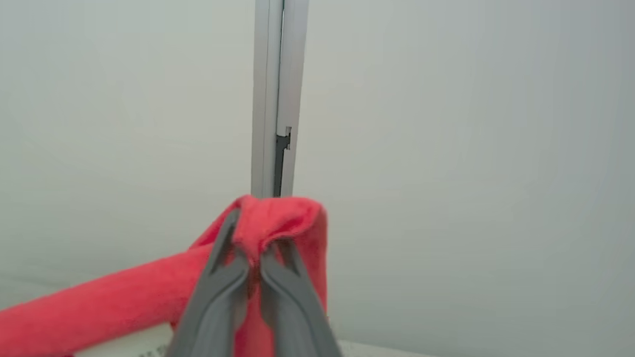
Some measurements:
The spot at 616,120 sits 0.492 m from the camera.
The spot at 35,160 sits 0.567 m from the camera.
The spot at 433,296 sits 0.596 m from the camera.
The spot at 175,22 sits 0.483 m from the camera.
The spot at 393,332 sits 0.628 m from the camera.
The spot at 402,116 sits 0.507 m from the camera.
